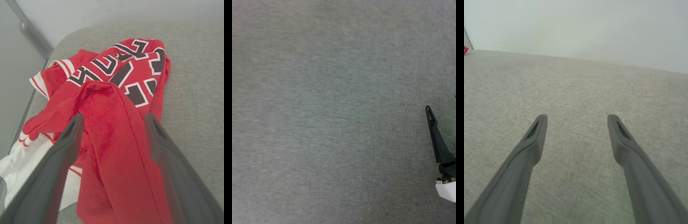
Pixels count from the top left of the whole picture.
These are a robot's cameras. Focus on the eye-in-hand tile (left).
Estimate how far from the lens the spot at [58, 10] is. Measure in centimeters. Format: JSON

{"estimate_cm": 46.8}

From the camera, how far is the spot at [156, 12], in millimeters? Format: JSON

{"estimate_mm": 413}

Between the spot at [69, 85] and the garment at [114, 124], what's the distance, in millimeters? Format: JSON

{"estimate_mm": 76}

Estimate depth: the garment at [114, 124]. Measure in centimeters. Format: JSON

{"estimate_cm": 14.6}

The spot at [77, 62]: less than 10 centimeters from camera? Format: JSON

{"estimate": false}

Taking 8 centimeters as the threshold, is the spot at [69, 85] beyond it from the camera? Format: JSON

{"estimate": true}

